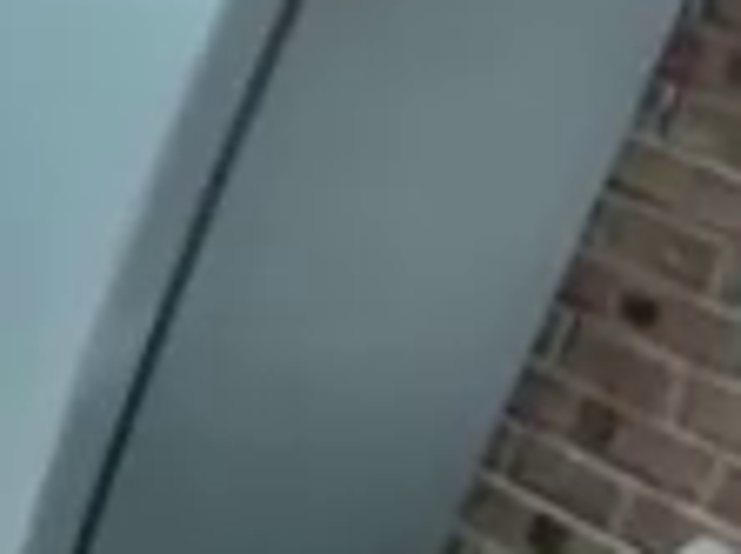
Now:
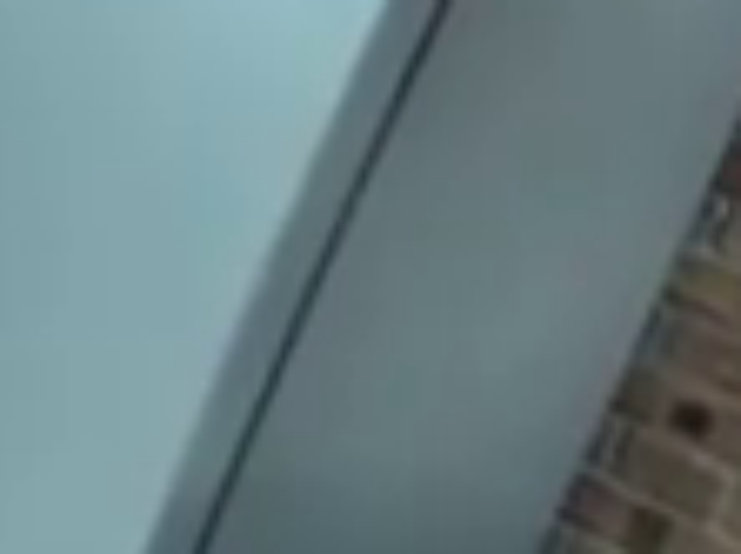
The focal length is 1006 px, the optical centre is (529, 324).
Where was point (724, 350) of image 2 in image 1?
[671, 238]
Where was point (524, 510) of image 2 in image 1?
[469, 405]
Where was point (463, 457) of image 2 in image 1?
[401, 348]
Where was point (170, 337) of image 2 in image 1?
[76, 215]
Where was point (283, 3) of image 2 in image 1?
out of view
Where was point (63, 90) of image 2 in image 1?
out of view
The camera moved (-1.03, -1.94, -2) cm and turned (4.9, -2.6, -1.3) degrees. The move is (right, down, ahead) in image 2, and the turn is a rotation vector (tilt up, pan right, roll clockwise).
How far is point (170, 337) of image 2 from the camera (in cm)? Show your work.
Match in image 1: (76, 215)
Lens distortion: too large to triangulate
Depth by eye ≈ 39.8 cm
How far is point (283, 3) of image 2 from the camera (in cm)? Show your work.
Match in image 1: out of view, so can't triangulate
Depth by eye ≈ 40.2 cm
